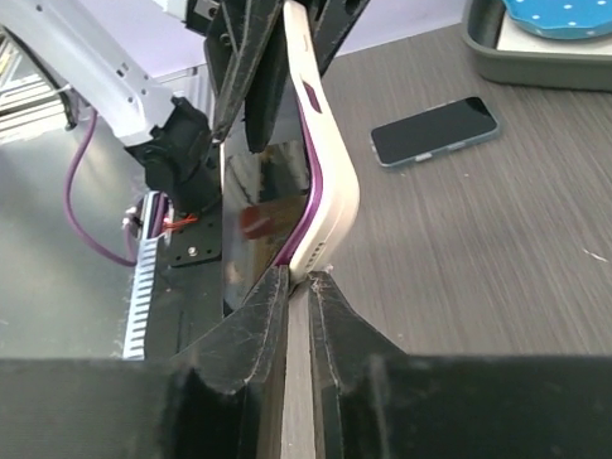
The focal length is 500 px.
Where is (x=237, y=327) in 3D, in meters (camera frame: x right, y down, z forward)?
(-0.013, 0.019, 0.097)

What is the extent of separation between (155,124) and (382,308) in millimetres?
303

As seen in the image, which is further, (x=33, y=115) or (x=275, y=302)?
(x=33, y=115)

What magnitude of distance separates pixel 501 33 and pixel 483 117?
13.8 cm

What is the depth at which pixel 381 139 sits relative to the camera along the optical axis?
0.627 m

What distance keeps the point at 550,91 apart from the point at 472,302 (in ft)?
1.010

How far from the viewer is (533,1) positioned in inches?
25.21

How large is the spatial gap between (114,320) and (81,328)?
1.72 inches

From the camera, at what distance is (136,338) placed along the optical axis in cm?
55.5

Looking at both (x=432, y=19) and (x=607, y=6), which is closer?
(x=607, y=6)

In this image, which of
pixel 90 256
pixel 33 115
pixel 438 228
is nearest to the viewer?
pixel 438 228

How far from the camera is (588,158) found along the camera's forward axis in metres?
0.536

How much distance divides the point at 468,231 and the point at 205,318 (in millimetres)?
301

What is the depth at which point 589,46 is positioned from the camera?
22.79 inches

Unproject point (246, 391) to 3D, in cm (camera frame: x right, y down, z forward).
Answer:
(-0.8, 2.1, 6.3)

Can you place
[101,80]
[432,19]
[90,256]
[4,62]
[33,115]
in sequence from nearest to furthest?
[101,80]
[90,256]
[432,19]
[33,115]
[4,62]

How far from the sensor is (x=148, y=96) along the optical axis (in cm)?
50.9

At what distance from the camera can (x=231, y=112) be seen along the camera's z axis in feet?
0.701

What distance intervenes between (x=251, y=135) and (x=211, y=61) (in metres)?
0.053

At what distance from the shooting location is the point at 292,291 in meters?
0.146

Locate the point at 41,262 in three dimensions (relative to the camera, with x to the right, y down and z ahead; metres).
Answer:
(-0.359, 0.045, 0.668)

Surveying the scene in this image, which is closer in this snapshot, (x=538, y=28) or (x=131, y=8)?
(x=538, y=28)

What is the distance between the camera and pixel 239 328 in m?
0.096
